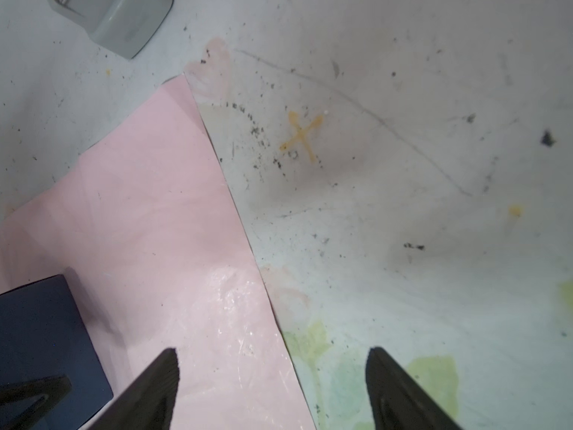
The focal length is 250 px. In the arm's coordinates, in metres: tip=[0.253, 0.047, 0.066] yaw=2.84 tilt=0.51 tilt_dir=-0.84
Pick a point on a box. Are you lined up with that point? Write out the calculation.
Box: at (21, 331)
Spot straight below the gripper: (312, 292)
Offset right in the picture ~ -0.234 m
Offset up in the picture ~ -0.061 m
Picture right, in the arm's axes = (cos(yaw), sin(yaw)) = (cos(2.84), sin(2.84)) = (-0.955, 0.297)
Picture up, in the arm's axes = (-sin(yaw), cos(yaw)) = (-0.297, -0.955)
Move = offset right * picture right + offset up * picture up = -0.234 * (-0.955, 0.297) + (-0.061) * (-0.297, -0.955) = (0.242, -0.011) m
Target = tip + move = (0.253, 0.047) + (0.242, -0.011) = (0.495, 0.036) m
Distance to move = sqrt(0.242**2 + (-0.011)**2) = 0.242 m
Lined up (within 0.02 m)? 0.242 >= 0.02, so no
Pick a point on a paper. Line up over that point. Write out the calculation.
Paper: at (153, 213)
Spot straight below the gripper: (312, 292)
Offset right in the picture ~ -0.120 m
Offset up in the picture ~ 0.033 m
Picture right, in the arm's axes = (cos(yaw), sin(yaw)) = (cos(2.84), sin(2.84)) = (-0.955, 0.297)
Picture up, in the arm's axes = (-sin(yaw), cos(yaw)) = (-0.297, -0.955)
Move = offset right * picture right + offset up * picture up = -0.120 * (-0.955, 0.297) + 0.033 * (-0.297, -0.955) = (0.105, -0.067) m
Target = tip + move = (0.253, 0.047) + (0.105, -0.067) = (0.358, -0.020) m
Distance to move = sqrt(0.105**2 + (-0.067)**2) = 0.125 m
Lined up before the move (within 0.02 m)? 0.125 >= 0.02, so no
